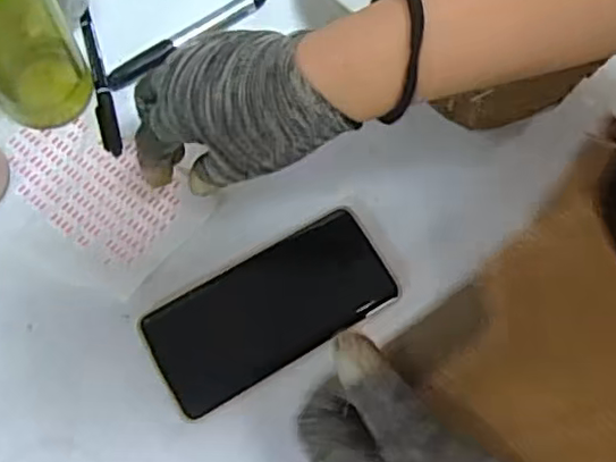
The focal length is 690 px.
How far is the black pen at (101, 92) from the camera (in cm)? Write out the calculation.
Edge pixels: (84, 12), (115, 157)
True span parallel to the image plane ~ 10.9 cm
Span in pixels = sqrt((115 - 84)**2 + (157 - 12)**2) = 148 px
Depth = focal length * true span / span in pixels = 690 * 10.9 / 148 = 50.8 cm
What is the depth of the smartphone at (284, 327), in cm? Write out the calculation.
Edge pixels: (160, 375), (373, 246)
True span parallel to the image plane ~ 16.3 cm
Span in pixels = sqrt((373 - 160)**2 + (375 - 246)**2) = 249 px
Depth = focal length * true span / span in pixels = 690 * 16.3 / 249 = 45.2 cm
